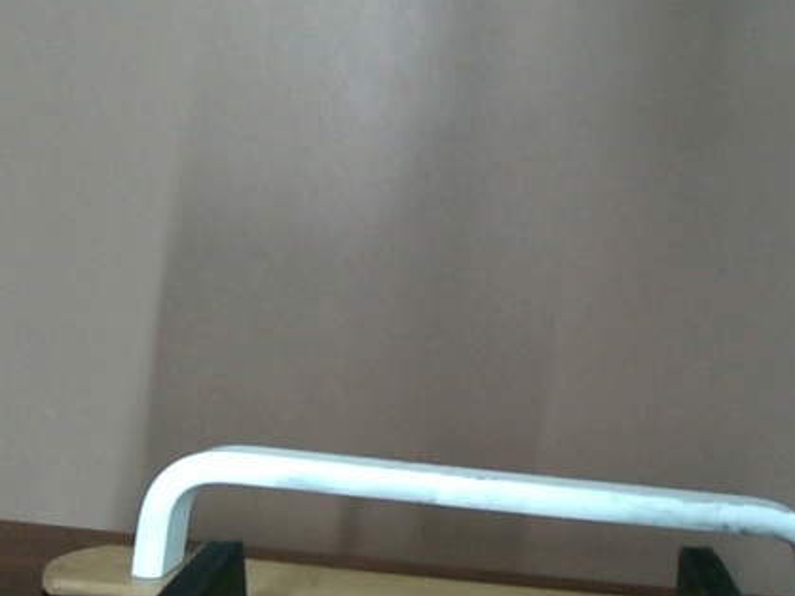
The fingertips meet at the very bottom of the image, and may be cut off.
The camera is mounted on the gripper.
- the white handle horizontal offset from tool tip: Left 49 mm
- the white handle forward distance from tips along the approach axis: 10 mm
